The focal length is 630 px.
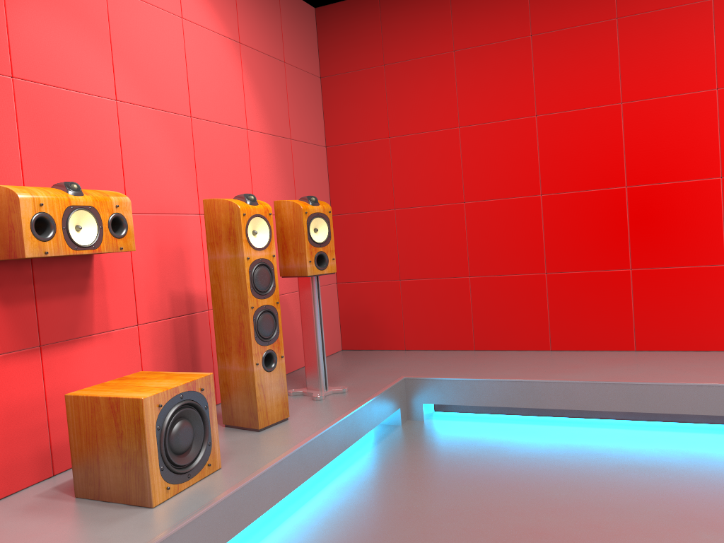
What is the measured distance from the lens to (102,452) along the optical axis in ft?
6.82

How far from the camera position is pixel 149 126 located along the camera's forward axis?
294 cm

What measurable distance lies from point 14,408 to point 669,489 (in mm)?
2470

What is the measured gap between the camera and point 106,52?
272 centimetres

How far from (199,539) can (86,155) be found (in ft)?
5.25

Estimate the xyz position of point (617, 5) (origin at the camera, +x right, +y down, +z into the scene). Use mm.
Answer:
(1516, -1579, 3720)

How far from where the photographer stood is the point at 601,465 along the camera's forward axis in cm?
272

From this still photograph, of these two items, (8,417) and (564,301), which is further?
(564,301)

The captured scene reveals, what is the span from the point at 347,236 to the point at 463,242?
86 centimetres

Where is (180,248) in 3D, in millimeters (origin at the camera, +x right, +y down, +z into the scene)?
(-895, -113, 3094)

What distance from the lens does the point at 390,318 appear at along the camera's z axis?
4.47 m

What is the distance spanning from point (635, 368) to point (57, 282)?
2.86 meters

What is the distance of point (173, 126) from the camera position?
3093 mm

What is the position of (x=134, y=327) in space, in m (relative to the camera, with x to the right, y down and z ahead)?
(-1.01, 0.25, 2.79)

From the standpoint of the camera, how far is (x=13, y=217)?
2070mm

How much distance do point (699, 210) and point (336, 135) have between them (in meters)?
2.41

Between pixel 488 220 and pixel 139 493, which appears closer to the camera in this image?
pixel 139 493

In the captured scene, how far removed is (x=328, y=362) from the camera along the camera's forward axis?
13.9ft

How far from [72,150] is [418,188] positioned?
237cm

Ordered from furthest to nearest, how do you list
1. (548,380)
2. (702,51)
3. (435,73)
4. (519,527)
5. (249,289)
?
(435,73) > (702,51) > (548,380) > (249,289) > (519,527)

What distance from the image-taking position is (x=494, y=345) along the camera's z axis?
4180 millimetres

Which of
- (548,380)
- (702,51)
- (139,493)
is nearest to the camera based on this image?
(139,493)
